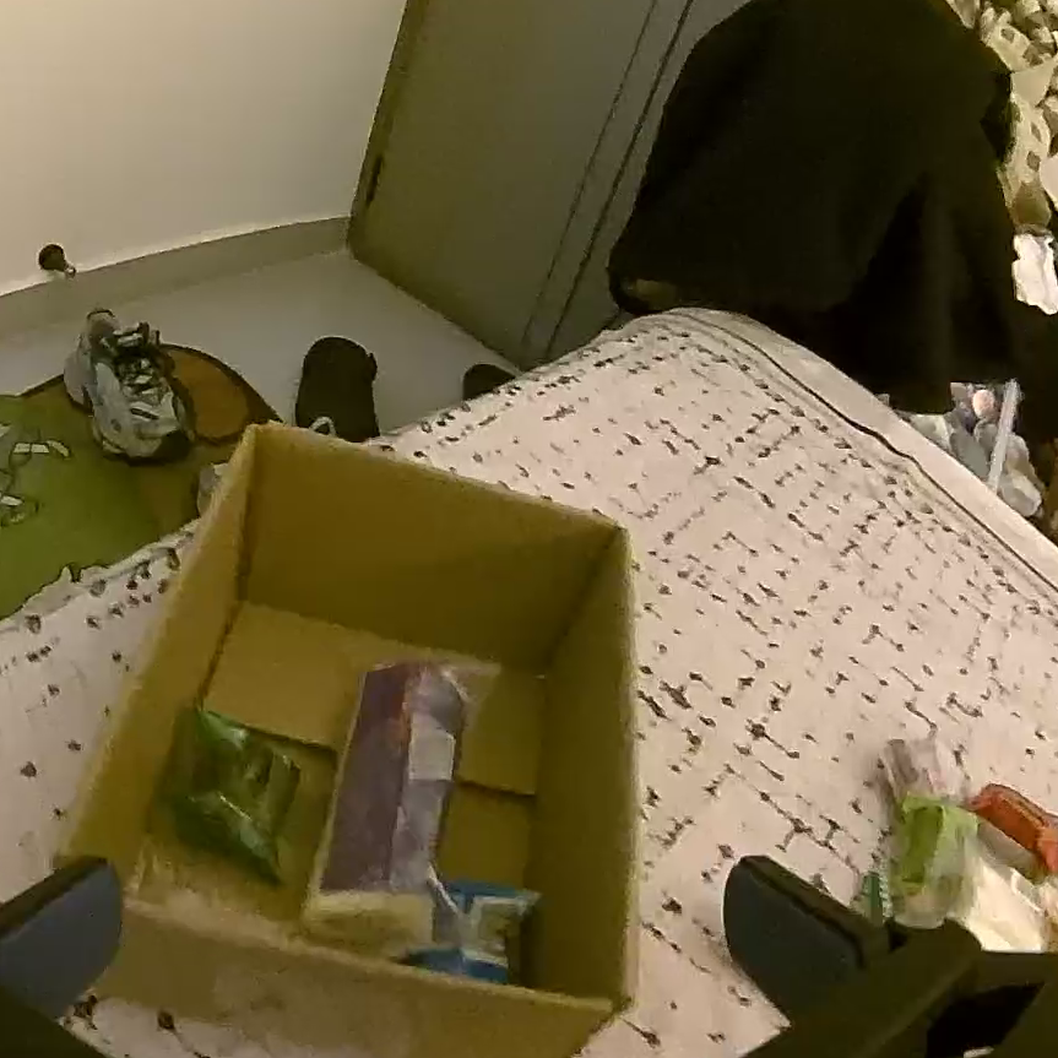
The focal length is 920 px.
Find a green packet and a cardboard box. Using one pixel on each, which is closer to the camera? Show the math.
Green packet: pixel (228, 782), depth ≈ 30.8 cm
Cardboard box: pixel (337, 562), depth ≈ 38.0 cm
Depths: 30.8 < 38.0
Closer: green packet
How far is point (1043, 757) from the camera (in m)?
0.469
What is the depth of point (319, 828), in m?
0.333
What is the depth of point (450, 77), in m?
1.360
